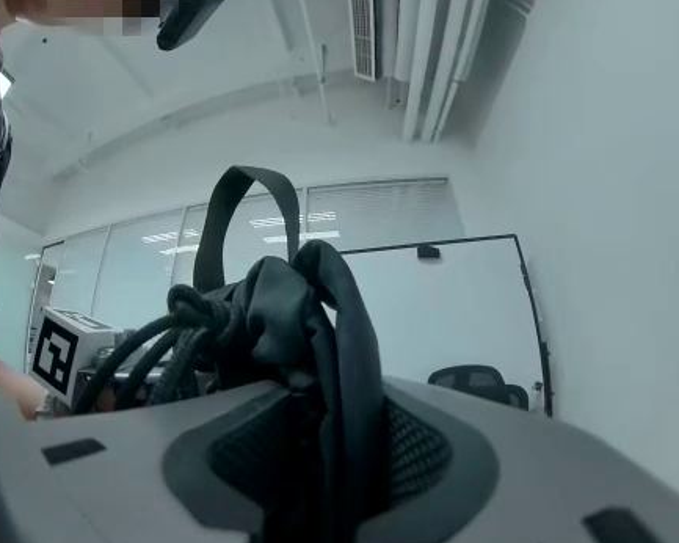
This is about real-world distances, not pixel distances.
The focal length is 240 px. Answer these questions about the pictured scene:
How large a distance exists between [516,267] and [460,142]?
3.975 ft

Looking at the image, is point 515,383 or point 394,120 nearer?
point 515,383

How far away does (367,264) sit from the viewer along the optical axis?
120.9cm

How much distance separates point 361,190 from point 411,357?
1.191 metres

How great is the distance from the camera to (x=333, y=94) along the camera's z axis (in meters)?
1.918

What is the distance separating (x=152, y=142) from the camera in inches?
79.85

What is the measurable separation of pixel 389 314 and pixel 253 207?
4.295ft

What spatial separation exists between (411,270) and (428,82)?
1.336 m

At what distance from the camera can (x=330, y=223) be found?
5.407 ft

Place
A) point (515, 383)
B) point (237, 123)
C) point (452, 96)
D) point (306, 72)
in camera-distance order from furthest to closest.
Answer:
1. point (237, 123)
2. point (306, 72)
3. point (452, 96)
4. point (515, 383)

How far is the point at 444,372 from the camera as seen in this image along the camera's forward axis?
0.922 m

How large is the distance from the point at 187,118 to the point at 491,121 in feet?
9.229

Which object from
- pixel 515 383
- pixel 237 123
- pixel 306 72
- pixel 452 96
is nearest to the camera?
pixel 515 383

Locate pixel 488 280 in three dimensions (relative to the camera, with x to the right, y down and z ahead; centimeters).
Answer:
(74.9, 4.8, 108.5)

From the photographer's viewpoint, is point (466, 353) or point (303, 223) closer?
point (466, 353)

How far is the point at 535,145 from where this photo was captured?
96.9 centimetres

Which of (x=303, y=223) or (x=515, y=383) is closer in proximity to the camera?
(x=515, y=383)

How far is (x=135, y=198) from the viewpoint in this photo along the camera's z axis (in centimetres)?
186.4

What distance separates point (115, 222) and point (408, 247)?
276.3 centimetres

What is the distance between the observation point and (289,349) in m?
0.096

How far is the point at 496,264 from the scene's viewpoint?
1.096 m

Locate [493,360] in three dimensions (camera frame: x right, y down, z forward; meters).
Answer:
(0.730, 0.425, 0.987)

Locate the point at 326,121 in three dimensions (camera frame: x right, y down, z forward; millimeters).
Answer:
(-103, -1309, 1842)
